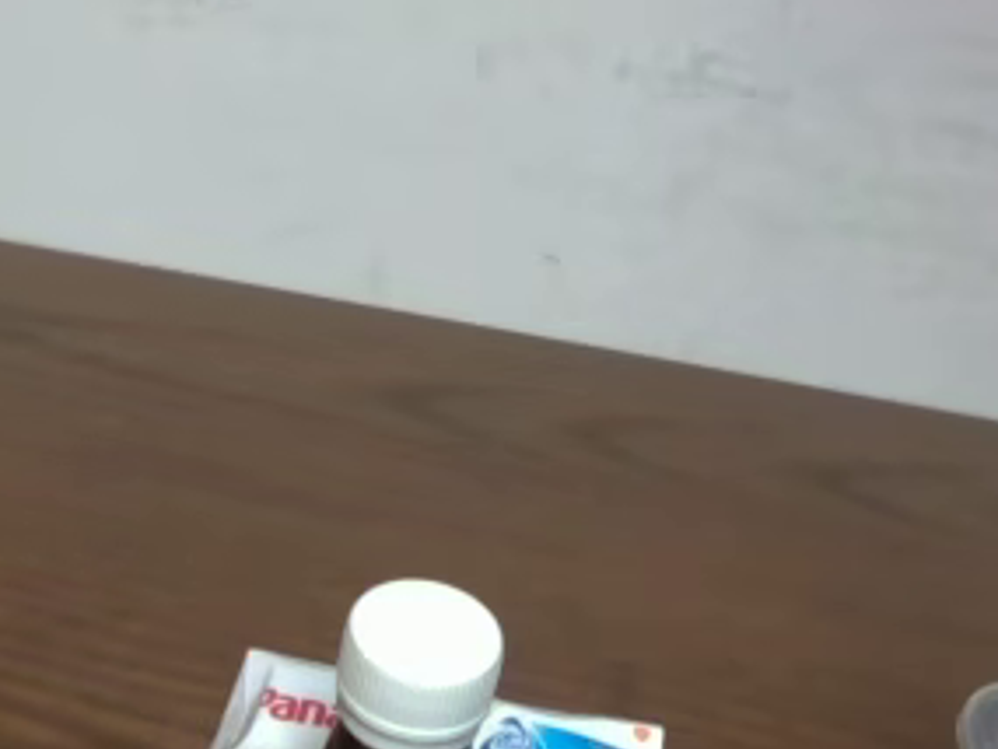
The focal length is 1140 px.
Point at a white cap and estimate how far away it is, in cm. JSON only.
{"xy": [421, 645], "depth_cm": 20.9}
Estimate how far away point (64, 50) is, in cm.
57.5
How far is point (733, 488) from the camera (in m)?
0.50
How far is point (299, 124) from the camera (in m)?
0.58
